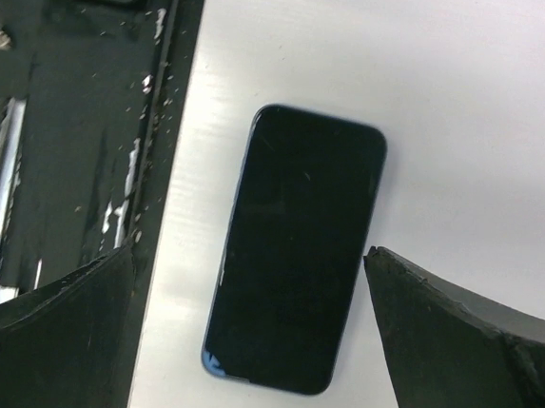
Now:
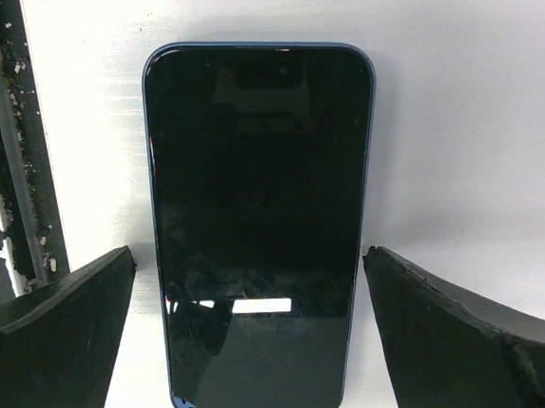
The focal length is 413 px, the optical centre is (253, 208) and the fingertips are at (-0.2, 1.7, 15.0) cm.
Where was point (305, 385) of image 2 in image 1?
[306, 363]
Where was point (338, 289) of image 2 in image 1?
[340, 283]
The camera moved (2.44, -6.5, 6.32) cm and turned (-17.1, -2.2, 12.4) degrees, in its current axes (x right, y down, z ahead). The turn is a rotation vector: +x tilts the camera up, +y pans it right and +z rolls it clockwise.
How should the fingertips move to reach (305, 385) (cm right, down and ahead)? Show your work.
Same point in image 1: (306, 363)
Lens distortion: small
With the camera's turn undone = (306, 363) rotated by (17.1, 2.2, -12.4) degrees = (336, 219)
Disparity in y = 219 − 385 = -166 px
Pixels from centre = 219 − 208 = 11 px
Depth = (focal length × move down − pixels from centre × move ahead) ÷ disparity = (413 × (-6.5) − 11 × 6.32) ÷ (-166) = (-2684.5 − 69.52) ÷ (-166) = -2754.02 ÷ (-166) = 16.6 cm
Right of the camera = (x − centre x) × depth ÷ focal length = (305 − 253) × 16.6 ÷ 413 = 2.1 cm
Down from the camera = (y − centre y) × depth ÷ focal length = (385 − 208) × 16.6 ÷ 413 = 7.1 cm
From the fingertips = (right, down, depth) − fingertips = (2.1, 7.1, 16.6) − (-0.2, 1.7, 15.0) = (2.3, 5.4, 1.6) cm
Between the fingers? no
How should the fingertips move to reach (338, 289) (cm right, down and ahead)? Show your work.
Same point in image 1: (340, 283)
Lens distortion: small
With the camera's turn undone = (340, 283) rotated by (17.1, 2.2, -12.4) degrees = (357, 137)
Disparity in y = 137 − 289 = -152 px
Pixels from centre = 137 − 208 = -71 px
Depth = (focal length × move down − pixels from centre × move ahead) ÷ disparity = (413 × (-6.5) − (-71) × 6.32) ÷ (-152) = (-2684.5 − (-448.72)) ÷ (-152) = -2235.78 ÷ (-152) = 14.7 cm
Right of the camera = (x − centre x) × depth ÷ focal length = (338 − 253) × 14.7 ÷ 413 = 3.0 cm
Down from the camera = (y − centre y) × depth ÷ focal length = (289 − 208) × 14.7 ÷ 413 = 2.9 cm
From the fingertips = (right, down, depth) − fingertips = (3.0, 2.9, 14.7) − (-0.2, 1.7, 15.0) = (3.2, 1.2, -0.3) cm
Between the fingers? maybe
